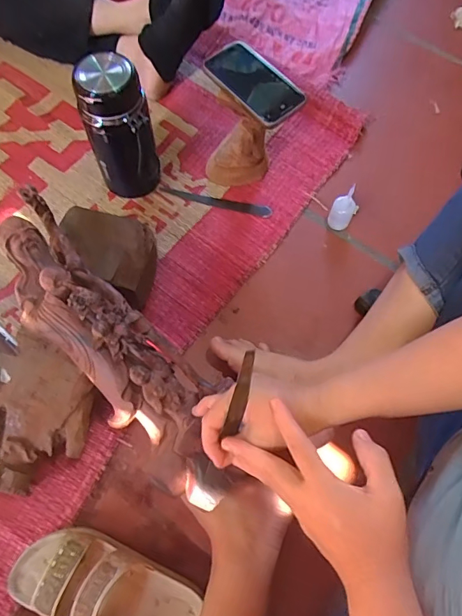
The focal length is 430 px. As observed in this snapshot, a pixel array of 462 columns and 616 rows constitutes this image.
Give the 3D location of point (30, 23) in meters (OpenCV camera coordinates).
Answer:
(-0.342, -0.486, 0.737)

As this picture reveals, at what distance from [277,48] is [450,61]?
35.8 centimetres

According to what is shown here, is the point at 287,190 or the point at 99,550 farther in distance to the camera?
the point at 287,190

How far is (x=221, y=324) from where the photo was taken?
65.2 centimetres

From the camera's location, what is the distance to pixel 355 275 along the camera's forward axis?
699 millimetres

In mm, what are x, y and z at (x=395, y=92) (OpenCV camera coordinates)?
(318, -417, 836)

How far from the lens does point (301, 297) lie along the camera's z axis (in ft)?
2.24

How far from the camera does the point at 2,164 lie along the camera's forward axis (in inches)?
29.56

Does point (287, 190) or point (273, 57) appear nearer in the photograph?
point (287, 190)

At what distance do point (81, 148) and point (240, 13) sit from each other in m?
0.44

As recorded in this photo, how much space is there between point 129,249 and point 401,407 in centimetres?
39.9

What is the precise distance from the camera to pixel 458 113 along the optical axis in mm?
823

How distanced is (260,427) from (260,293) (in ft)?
1.04

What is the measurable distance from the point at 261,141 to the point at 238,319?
11.26 inches

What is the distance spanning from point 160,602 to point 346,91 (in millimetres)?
883

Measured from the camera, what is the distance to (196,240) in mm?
704

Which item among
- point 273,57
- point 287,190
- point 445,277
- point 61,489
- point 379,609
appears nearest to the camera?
point 379,609

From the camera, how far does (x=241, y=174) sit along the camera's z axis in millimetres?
736

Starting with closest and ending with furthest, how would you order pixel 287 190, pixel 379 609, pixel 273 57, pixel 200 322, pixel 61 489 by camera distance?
pixel 379 609 → pixel 61 489 → pixel 200 322 → pixel 287 190 → pixel 273 57

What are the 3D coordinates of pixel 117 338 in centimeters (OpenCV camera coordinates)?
(-12.2, 3.3, 46.4)

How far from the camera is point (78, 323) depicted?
474mm

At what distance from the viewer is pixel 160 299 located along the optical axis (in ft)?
2.18

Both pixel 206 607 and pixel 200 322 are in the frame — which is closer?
pixel 206 607
